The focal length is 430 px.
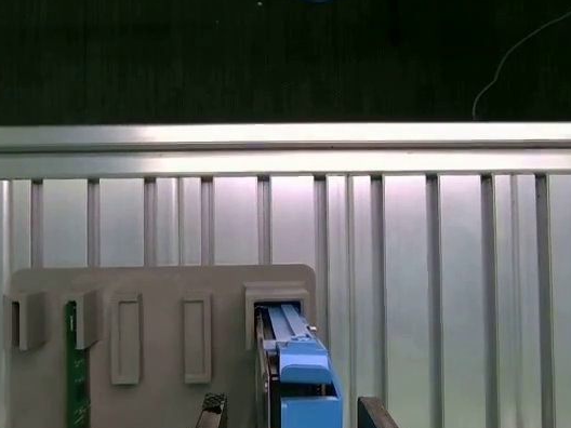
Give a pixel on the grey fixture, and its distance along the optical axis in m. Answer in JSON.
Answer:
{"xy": [161, 291], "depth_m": 0.281}

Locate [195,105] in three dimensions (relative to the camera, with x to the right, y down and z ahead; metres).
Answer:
(-0.229, -0.275, 1.080)

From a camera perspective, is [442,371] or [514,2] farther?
[514,2]

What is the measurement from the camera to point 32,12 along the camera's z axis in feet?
3.489

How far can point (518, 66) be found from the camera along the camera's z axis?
115.9 centimetres

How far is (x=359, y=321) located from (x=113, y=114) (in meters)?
0.966

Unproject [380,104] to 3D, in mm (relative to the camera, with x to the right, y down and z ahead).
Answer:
(242, -282, 1119)

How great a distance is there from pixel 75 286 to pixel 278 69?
932 millimetres

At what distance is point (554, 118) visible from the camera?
3.804 feet

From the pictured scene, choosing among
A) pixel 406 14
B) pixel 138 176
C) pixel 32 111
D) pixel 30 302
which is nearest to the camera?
pixel 30 302

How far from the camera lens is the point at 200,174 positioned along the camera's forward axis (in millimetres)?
295

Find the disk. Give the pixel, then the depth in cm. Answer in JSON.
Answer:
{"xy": [305, 392], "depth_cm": 14.5}

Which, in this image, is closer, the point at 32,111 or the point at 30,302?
the point at 30,302

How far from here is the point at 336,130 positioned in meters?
0.303

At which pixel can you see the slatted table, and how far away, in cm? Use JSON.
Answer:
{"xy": [459, 284], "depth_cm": 30.6}

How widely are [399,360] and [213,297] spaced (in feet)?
0.450

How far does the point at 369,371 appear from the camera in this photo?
29.8 centimetres

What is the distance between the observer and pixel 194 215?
0.962 feet

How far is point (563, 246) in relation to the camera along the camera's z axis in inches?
12.29

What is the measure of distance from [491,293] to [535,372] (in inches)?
2.54
